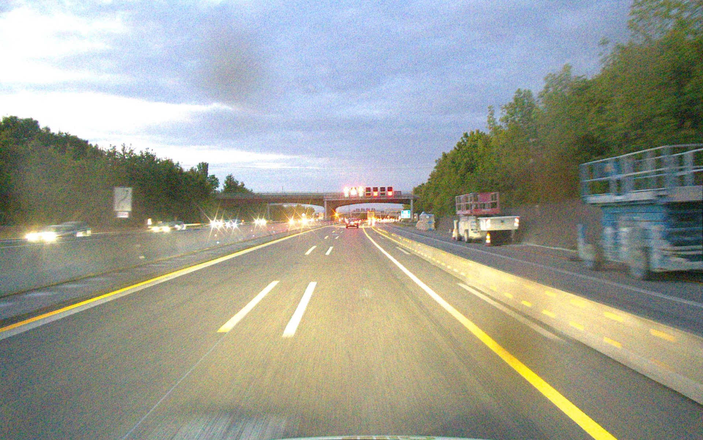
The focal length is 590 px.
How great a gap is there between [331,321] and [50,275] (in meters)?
6.82

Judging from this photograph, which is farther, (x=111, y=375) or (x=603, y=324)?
(x=603, y=324)

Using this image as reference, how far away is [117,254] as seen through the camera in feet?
52.3

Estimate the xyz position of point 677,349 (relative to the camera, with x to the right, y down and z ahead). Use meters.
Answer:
(2.91, 1.15, 5.37)

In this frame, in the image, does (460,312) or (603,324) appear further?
(460,312)

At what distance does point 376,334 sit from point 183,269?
1044 centimetres

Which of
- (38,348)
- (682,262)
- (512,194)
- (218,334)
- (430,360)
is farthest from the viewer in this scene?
(512,194)

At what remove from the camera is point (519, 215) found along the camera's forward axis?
32851 mm

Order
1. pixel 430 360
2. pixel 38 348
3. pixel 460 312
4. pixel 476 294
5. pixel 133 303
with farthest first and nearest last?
pixel 476 294, pixel 133 303, pixel 460 312, pixel 38 348, pixel 430 360

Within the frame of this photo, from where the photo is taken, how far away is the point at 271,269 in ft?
57.2

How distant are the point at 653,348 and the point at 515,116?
4771 centimetres

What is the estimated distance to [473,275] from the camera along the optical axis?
13629mm

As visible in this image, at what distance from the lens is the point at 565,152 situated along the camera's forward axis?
105 ft

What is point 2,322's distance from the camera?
318 inches

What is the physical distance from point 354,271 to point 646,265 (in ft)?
25.1

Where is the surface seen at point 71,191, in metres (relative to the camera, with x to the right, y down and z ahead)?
(-36.87, -3.06, 76.41)

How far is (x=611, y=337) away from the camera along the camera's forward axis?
263 inches

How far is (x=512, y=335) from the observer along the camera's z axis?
781cm

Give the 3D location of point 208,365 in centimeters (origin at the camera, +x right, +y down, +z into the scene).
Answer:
(-155, 147, 613)

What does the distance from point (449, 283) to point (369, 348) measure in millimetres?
7235

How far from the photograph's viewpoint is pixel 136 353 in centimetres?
666

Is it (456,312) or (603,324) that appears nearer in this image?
(603,324)

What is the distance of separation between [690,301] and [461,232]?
1128 inches
